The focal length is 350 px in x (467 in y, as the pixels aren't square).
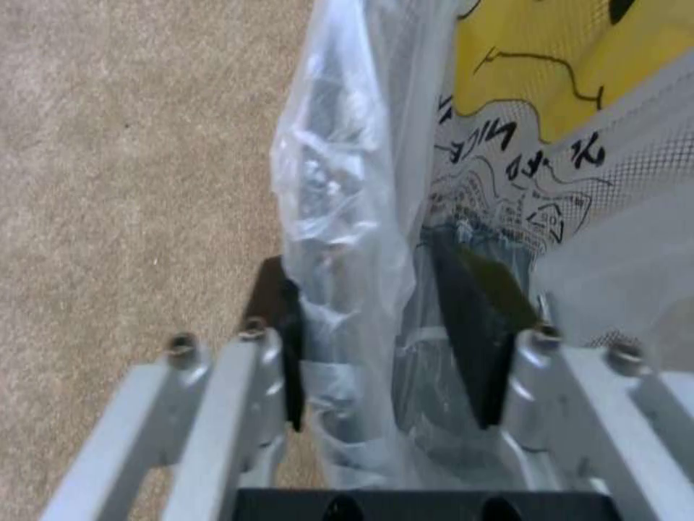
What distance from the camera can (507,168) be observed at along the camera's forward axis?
22.7cm

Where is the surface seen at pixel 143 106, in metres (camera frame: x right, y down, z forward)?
(-0.222, -0.129, 0.383)

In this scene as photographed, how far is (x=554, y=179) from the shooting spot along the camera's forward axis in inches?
8.31

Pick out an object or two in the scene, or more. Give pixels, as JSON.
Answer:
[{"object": "bag", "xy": [361, 218]}]

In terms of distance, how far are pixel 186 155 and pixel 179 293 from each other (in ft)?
0.365

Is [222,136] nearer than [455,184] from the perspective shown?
No

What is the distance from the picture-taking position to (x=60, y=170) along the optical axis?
0.367 meters

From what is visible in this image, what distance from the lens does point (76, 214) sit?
35.5 cm

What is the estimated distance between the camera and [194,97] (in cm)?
38.4

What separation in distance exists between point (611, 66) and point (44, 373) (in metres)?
0.455

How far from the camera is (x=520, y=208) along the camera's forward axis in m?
0.236

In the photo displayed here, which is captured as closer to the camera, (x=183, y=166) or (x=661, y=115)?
(x=661, y=115)

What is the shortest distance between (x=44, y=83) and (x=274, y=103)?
0.262 metres

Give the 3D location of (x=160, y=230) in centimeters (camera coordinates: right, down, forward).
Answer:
(-18.6, -2.5, 35.1)

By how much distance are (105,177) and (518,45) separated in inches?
15.24

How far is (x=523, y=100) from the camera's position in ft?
0.639

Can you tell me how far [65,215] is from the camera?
13.99 inches

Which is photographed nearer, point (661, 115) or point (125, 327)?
point (661, 115)
